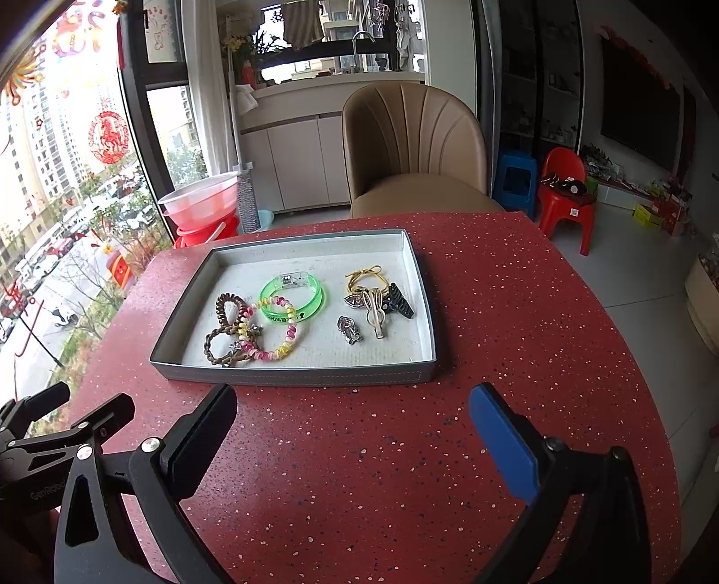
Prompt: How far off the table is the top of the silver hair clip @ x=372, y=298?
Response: 0.8 inches

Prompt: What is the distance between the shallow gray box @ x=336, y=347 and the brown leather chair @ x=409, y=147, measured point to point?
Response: 37.4 inches

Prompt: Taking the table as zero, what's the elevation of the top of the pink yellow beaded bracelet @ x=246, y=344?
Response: 1.1 inches

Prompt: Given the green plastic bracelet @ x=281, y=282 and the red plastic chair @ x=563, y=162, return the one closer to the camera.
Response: the green plastic bracelet

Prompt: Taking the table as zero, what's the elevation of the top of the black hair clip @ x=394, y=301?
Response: 0.9 inches

